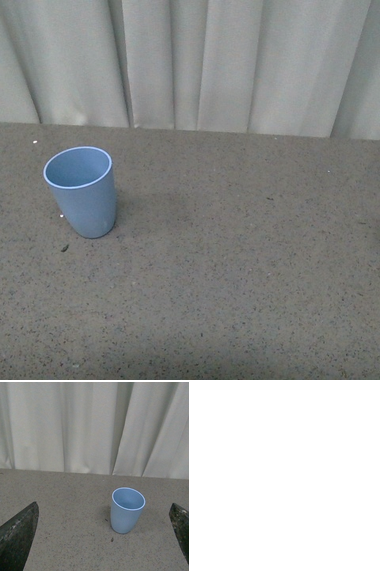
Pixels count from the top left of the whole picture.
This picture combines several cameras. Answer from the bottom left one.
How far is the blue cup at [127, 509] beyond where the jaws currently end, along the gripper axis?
About 7.1 inches

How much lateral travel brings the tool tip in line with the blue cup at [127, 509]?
3.2 inches right

